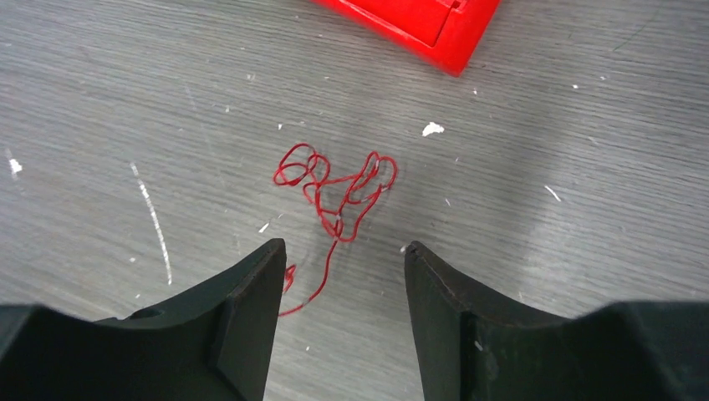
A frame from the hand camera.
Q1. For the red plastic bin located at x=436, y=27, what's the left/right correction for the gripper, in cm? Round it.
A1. Roughly 4 cm right for the red plastic bin located at x=436, y=27.

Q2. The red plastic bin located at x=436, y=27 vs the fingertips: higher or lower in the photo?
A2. The red plastic bin located at x=436, y=27 is higher in the photo.

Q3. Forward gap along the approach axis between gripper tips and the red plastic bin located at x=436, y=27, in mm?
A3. Approximately 65 mm.

